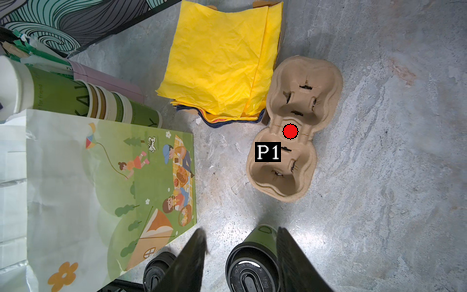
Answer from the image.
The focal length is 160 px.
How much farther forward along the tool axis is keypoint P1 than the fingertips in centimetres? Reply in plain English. 18.2 centimetres from the fingertips.
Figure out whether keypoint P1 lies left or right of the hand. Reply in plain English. Hmm, right.
